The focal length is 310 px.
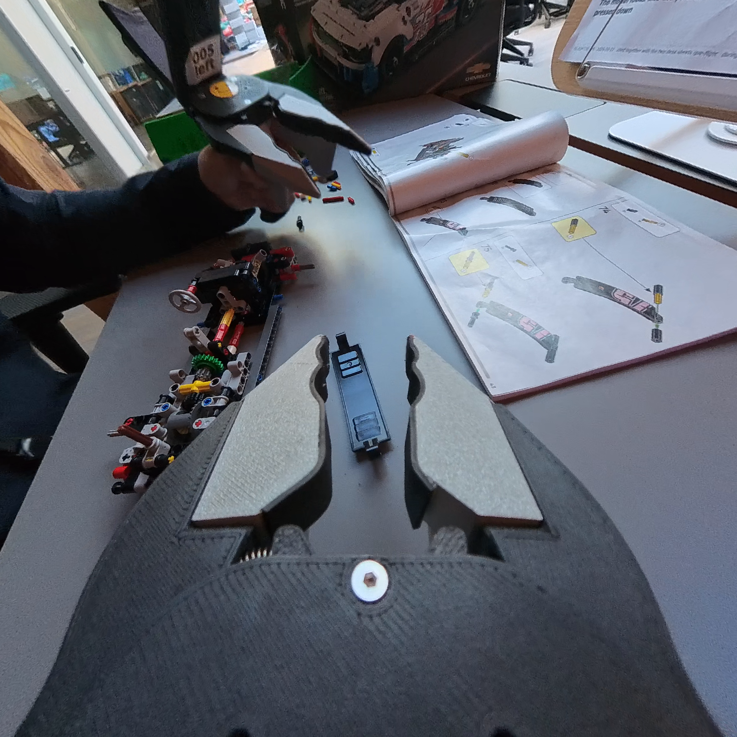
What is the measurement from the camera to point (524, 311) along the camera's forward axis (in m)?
0.22

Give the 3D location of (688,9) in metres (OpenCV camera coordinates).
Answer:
(0.243, -0.272, 0.235)

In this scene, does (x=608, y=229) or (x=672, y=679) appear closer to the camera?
(x=672, y=679)

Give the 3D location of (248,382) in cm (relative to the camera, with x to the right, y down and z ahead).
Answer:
(-9.2, 1.0, 23.7)

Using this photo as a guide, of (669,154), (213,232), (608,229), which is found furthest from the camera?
(213,232)

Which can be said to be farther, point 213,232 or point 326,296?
point 213,232

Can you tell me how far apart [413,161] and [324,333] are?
26.5cm

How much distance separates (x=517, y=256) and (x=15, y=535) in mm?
416

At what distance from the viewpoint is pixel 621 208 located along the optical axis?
0.27 meters

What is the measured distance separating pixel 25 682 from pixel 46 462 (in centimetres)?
14.4

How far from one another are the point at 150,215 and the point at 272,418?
0.42 meters

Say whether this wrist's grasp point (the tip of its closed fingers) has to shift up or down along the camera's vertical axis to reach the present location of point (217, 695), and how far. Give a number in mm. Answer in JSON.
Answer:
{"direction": "down", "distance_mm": 55}

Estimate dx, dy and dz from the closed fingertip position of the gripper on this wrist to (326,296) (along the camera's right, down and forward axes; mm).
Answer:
(-39, -54, 137)

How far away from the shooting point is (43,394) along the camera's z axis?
32.4 centimetres

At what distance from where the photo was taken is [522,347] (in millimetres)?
203

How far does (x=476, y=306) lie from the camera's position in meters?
0.24

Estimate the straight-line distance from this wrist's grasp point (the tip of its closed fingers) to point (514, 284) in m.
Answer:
0.15

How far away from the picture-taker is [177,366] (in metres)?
0.28

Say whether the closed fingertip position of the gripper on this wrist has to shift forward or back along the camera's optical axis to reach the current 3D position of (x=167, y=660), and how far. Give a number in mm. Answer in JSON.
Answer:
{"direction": "back", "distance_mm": 111}

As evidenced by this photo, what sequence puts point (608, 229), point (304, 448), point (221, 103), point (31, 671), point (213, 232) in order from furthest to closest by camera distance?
point (213, 232)
point (221, 103)
point (608, 229)
point (31, 671)
point (304, 448)

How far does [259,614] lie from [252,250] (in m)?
0.33

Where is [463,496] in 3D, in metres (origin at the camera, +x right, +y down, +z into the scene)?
(0.020, 0.028, 0.067)

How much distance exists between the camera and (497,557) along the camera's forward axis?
0.191 feet

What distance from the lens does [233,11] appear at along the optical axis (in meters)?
3.12

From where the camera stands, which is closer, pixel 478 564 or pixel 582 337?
pixel 478 564

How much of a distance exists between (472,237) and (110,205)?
0.42m

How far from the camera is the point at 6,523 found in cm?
25.7
